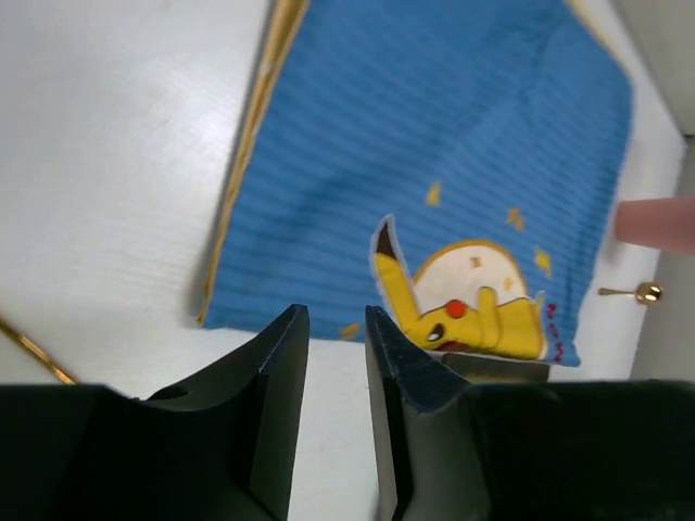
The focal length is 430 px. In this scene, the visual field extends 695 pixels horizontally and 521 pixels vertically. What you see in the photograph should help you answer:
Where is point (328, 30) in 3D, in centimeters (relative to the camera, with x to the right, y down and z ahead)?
(-1.3, -14.2, 25.4)

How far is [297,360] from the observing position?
0.408 ft

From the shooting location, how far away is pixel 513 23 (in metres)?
0.367

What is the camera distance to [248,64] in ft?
0.775

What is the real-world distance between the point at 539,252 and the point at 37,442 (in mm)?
495

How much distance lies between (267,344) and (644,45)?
739 millimetres

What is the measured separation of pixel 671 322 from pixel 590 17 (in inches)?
22.49

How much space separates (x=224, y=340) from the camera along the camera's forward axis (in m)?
0.252

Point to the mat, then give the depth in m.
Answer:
(434, 163), 0.335 m

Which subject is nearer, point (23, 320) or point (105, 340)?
point (23, 320)

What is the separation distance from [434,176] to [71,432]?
32.9 centimetres

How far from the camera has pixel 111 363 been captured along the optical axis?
0.215 meters

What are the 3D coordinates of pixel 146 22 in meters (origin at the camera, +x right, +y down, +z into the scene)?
(-0.098, -0.118, 0.202)

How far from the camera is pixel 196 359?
24.3 cm

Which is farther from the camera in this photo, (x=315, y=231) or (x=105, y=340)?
(x=315, y=231)

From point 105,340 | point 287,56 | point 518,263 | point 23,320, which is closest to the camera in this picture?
point 23,320

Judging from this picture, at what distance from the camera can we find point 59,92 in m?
0.185

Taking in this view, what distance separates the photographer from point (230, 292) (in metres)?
0.240
